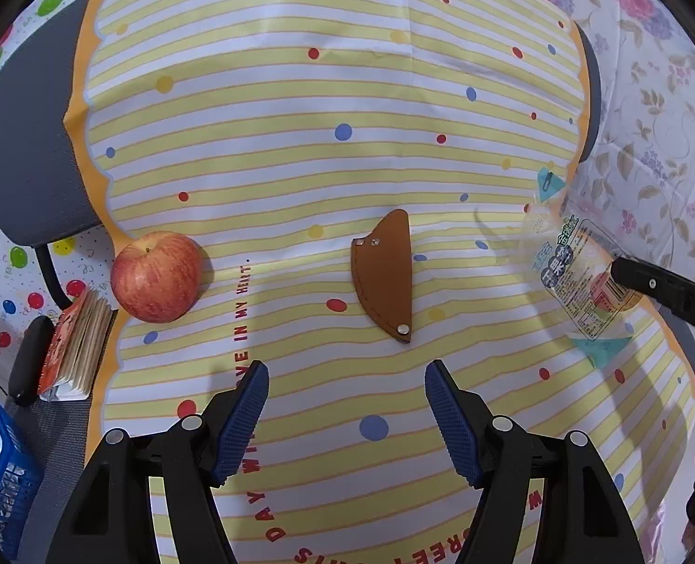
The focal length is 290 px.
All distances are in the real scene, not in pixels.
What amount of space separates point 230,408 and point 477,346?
15.7cm

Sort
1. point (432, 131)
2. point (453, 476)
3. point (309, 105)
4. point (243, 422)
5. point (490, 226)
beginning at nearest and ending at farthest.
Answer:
point (243, 422)
point (453, 476)
point (309, 105)
point (432, 131)
point (490, 226)

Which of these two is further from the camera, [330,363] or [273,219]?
[273,219]

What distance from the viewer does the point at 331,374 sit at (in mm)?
162

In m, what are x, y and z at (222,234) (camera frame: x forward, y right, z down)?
(0.233, -0.110, -0.043)

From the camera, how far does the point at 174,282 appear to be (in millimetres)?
183

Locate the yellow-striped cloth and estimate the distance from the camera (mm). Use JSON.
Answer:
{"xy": [295, 116], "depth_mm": 188}

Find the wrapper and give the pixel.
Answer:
(583,274)

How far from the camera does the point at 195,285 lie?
20.8cm

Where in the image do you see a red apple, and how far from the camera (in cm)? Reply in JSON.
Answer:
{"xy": [156, 277], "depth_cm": 17.2}

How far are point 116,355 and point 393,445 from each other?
0.740 feet

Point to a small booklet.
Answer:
(78, 343)

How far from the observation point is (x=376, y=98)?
19.7 cm

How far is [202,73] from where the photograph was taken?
142mm

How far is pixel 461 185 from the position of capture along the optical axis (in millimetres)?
279

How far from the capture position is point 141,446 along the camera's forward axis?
0.199ft

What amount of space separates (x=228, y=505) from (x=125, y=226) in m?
0.242

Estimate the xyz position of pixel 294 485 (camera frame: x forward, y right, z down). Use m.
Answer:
(0.114, -0.026, 0.101)

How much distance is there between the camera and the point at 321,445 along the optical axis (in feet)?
0.422

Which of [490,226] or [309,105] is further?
[490,226]

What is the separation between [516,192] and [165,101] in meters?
0.378

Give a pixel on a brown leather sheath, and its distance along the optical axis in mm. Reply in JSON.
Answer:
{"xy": [382, 274], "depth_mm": 229}
